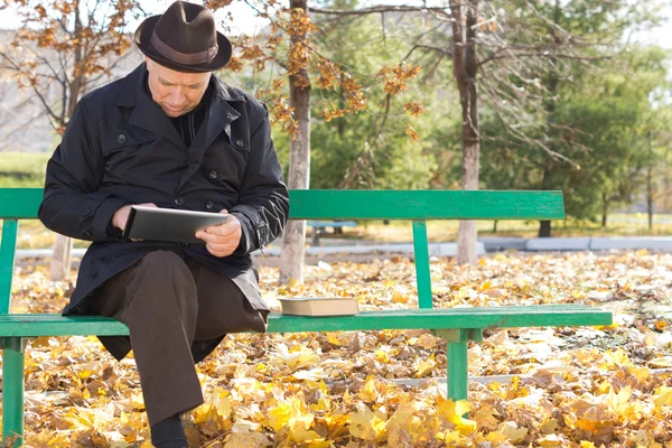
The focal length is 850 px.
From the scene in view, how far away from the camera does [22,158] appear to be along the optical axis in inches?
1351

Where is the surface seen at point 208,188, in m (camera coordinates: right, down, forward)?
(-0.49, -0.13, 3.25)

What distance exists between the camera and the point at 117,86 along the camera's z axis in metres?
3.26

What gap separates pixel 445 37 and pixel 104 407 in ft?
31.7

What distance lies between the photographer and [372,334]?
4859 millimetres

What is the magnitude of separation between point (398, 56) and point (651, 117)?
7713 mm

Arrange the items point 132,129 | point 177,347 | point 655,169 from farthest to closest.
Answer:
point 655,169, point 132,129, point 177,347

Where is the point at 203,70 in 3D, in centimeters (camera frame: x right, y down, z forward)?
(-47, -54, 298)

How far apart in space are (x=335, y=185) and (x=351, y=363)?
16664 millimetres

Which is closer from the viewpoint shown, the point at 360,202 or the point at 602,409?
the point at 602,409

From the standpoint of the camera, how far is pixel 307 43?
6824mm

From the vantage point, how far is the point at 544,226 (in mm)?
22109

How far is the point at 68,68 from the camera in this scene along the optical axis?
10.8 meters

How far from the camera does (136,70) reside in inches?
130

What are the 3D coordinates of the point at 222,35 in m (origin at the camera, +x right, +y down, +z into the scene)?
(-0.44, -0.72, 3.26)

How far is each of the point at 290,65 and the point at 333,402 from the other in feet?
12.9

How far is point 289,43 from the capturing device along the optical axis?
7512 mm

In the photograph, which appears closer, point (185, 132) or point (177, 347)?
point (177, 347)

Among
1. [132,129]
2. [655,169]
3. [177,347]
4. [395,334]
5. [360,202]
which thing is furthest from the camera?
[655,169]

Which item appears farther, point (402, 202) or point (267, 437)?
point (402, 202)

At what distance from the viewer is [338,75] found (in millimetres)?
6723

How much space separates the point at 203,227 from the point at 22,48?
807 centimetres

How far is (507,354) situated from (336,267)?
21.7 feet
